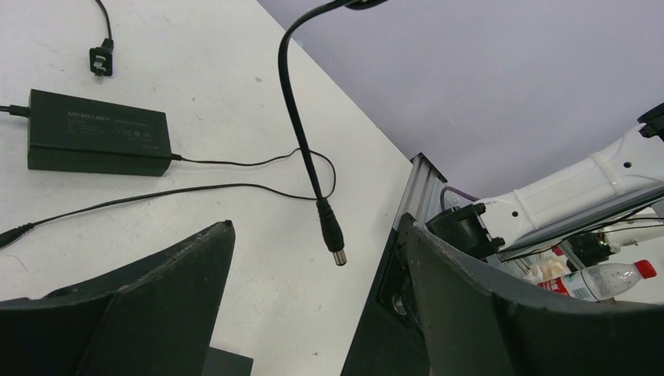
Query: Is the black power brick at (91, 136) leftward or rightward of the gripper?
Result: left
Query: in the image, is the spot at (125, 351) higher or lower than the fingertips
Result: lower
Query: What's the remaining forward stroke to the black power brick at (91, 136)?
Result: around 0.132 m
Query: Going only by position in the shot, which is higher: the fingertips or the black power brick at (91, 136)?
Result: the black power brick at (91, 136)
